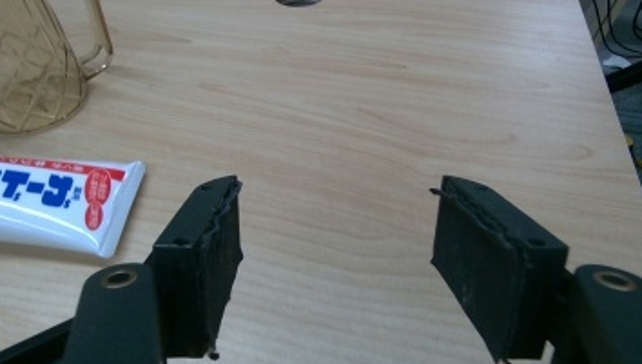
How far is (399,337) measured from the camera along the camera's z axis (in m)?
0.168

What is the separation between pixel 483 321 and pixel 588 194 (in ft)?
0.573

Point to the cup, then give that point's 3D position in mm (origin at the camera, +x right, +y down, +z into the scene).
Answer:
[6, 47], at (-178, -76, 213)

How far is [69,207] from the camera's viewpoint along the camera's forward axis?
188 millimetres

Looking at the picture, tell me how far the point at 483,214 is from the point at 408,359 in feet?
0.331

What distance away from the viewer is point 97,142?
9.61 inches

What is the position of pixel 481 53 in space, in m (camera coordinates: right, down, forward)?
(0.123, -0.099, 0.306)

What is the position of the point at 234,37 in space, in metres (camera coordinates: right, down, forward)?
(-0.072, -0.122, 0.326)

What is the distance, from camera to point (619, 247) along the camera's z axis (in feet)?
0.645

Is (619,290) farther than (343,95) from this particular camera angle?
No

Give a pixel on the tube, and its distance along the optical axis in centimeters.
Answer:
(29, 200), 18.5 centimeters

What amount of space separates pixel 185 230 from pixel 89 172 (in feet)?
0.526

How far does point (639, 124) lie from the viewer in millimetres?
1124

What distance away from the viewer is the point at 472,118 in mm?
257

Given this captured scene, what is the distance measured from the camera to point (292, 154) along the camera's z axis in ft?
0.778

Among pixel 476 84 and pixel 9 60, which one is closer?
pixel 9 60

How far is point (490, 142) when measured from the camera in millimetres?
244

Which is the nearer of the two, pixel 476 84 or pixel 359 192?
pixel 359 192

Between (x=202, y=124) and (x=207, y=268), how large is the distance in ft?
0.648
